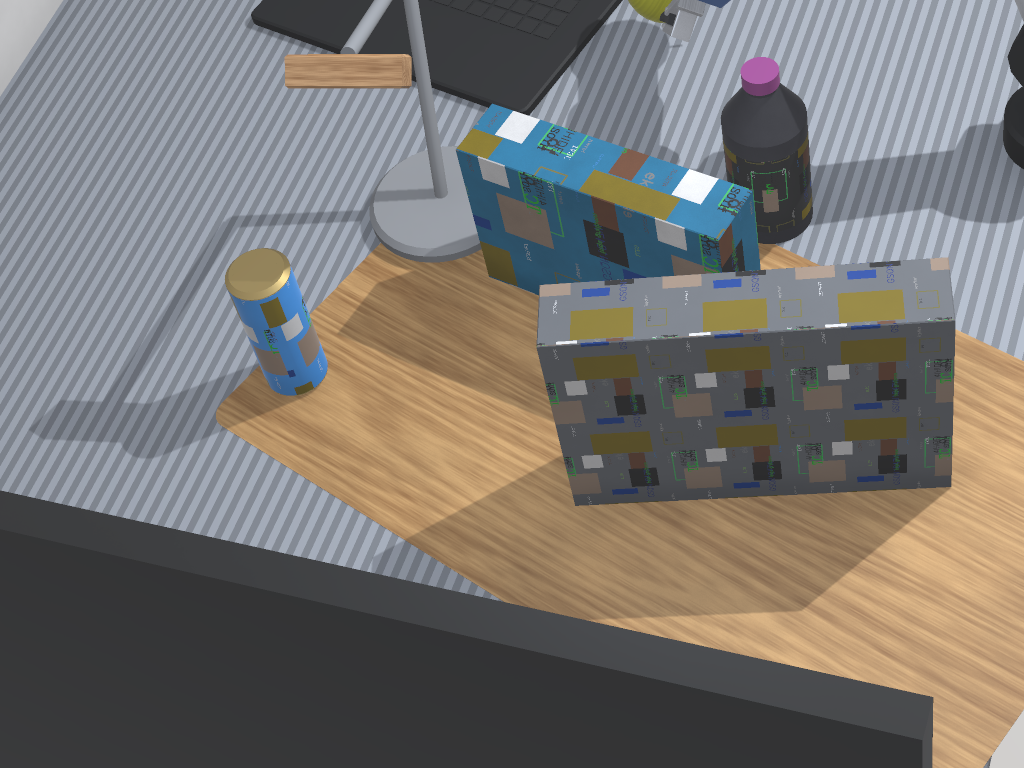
**Question:** Is the box @ (x=752, y=381) less than 3 m from the camera? Return a boolean.
**Answer:** true

**Question:** Is the spot at (x=173, y=105) less than 4.7 m from the camera? Return a boolean.
**Answer:** true

**Question:** Is the bottle @ (x=769, y=151) less than 3 m from the camera? Return a boolean.
**Answer:** true

**Question:** Is the can @ (x=276, y=321) less than 0.66 m from the camera? Return a boolean.
**Answer:** false

**Question:** Is the spot at (x=768, y=40) less than 3.9 m from the camera? Return a boolean.
**Answer:** true

